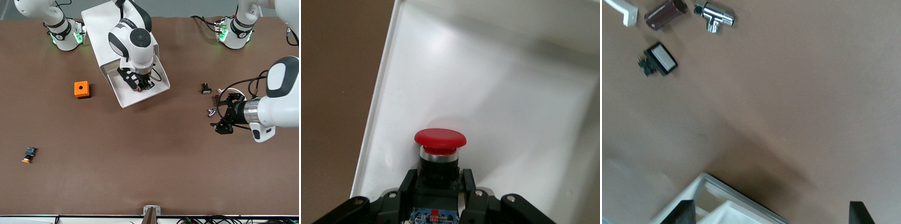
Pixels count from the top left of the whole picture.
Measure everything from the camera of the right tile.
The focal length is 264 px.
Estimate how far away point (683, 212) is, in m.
0.135
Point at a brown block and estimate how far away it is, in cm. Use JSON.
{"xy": [666, 12], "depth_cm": 38.4}
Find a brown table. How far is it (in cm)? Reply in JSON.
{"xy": [854, 86], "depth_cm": 44.3}
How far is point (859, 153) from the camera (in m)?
0.528
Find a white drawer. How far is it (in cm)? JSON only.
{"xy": [722, 222], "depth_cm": 45.2}
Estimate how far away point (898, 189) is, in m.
0.573
